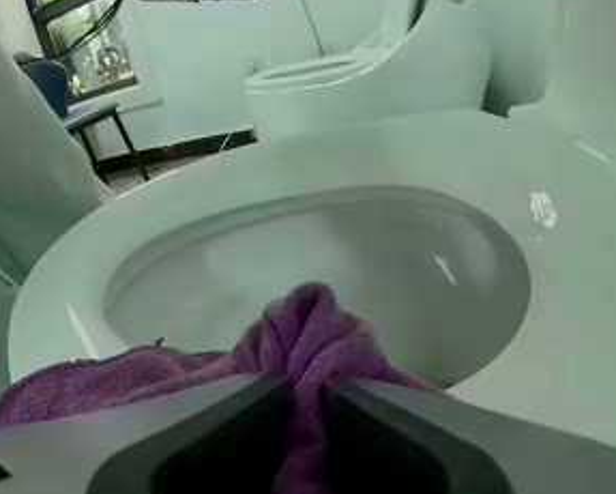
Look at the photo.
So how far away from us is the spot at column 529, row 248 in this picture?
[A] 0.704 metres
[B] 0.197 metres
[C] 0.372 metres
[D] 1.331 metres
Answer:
B
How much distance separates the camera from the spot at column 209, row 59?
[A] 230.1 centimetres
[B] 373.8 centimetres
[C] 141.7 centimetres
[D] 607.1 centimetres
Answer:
C
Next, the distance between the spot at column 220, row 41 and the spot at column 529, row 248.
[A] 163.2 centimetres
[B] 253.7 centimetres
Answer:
A
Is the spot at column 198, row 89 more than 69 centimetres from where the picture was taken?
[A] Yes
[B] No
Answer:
A
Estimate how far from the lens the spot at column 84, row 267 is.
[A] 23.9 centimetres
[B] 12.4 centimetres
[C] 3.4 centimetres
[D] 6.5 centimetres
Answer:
A
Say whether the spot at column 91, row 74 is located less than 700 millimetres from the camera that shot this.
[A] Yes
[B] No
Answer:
B
